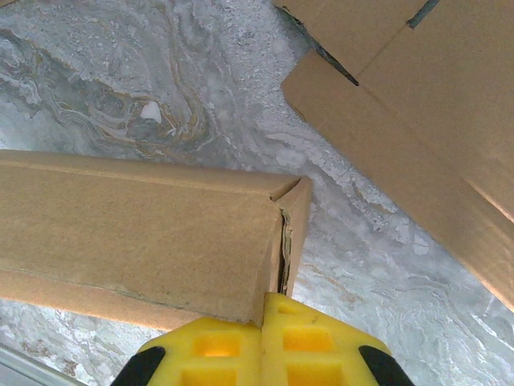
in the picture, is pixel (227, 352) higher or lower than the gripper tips lower
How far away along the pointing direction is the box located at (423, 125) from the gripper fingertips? 6.3 in
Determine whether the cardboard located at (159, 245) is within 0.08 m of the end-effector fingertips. yes
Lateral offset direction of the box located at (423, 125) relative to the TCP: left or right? right
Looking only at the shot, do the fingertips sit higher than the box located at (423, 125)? no
